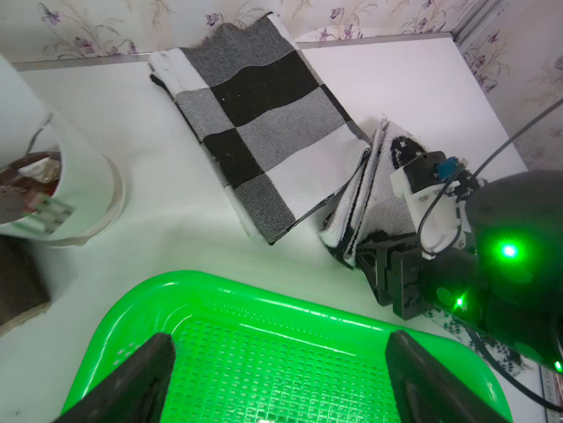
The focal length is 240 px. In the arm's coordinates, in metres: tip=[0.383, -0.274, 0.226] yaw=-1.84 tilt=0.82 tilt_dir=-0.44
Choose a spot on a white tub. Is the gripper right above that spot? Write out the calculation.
White tub: at (3, 128)
Where the gripper would land: (251, 312)
Error right in the image ≈ -0.221 m
Error up in the image ≈ 0.141 m
Image right, in the arm's axes = (cos(yaw), sin(yaw)) = (cos(-1.84), sin(-1.84)) = (-0.266, -0.964)
Image up, in the arm's axes = (-sin(yaw), cos(yaw)) = (0.964, -0.266)
Move = error right * image right + error up * image up = -0.221 * (-0.266, -0.964) + 0.141 * (0.964, -0.266) = (0.195, 0.176) m
Target = tip + move = (0.383, -0.274) + (0.195, 0.176) = (0.578, -0.098) m
Length of the move = sqrt(0.195^2 + 0.176^2) = 0.263 m
Lined up (within 0.02 m)? 0.263 >= 0.02, so no
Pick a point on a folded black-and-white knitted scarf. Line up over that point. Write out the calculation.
Folded black-and-white knitted scarf: at (367, 190)
Where the gripper would land: (251, 312)
Error right in the image ≈ 0.159 m
Error up in the image ≈ 0.153 m
Image right, in the arm's axes = (cos(yaw), sin(yaw)) = (cos(-1.84), sin(-1.84)) = (-0.266, -0.964)
Image up, in the arm's axes = (-sin(yaw), cos(yaw)) = (0.964, -0.266)
Move = error right * image right + error up * image up = 0.159 * (-0.266, -0.964) + 0.153 * (0.964, -0.266) = (0.105, -0.194) m
Target = tip + move = (0.383, -0.274) + (0.105, -0.194) = (0.488, -0.468) m
Length of the move = sqrt(0.105^2 + (-0.194)^2) = 0.221 m
Lined up before moving (within 0.02 m)? 0.221 >= 0.02, so no
